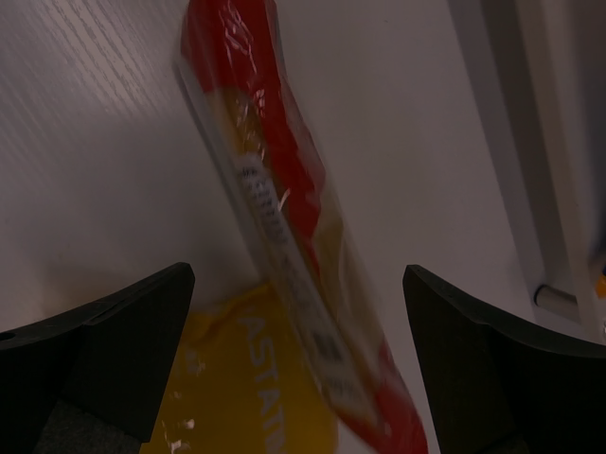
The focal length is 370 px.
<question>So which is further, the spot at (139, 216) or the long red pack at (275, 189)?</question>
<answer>The spot at (139, 216).</answer>
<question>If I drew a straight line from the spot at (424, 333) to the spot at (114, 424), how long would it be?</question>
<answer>9.3 cm.</answer>
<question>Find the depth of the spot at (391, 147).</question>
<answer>27.0 cm.</answer>
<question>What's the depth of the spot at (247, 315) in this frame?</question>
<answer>21.9 cm.</answer>
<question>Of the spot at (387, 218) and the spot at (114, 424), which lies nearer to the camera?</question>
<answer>The spot at (114, 424).</answer>
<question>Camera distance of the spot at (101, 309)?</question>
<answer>9.5 cm.</answer>
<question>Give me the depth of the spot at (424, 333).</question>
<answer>12.2 cm.</answer>
